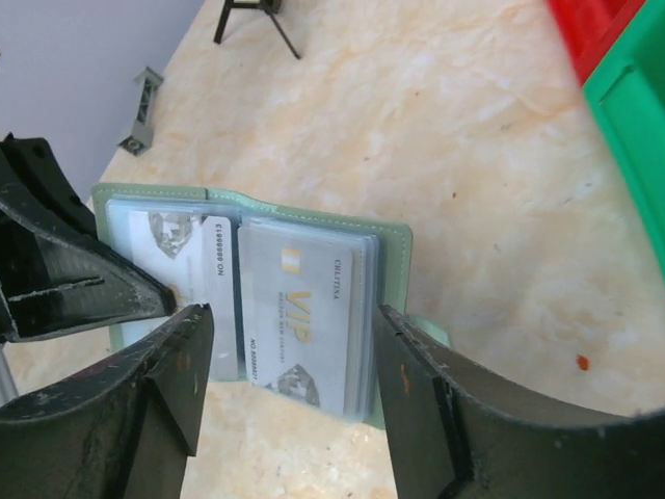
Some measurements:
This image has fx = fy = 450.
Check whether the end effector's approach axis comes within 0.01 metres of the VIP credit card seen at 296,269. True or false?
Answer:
False.
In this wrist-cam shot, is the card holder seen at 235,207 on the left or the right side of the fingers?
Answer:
left
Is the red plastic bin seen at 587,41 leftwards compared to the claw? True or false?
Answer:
False.
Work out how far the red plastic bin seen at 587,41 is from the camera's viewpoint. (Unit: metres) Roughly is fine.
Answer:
0.23
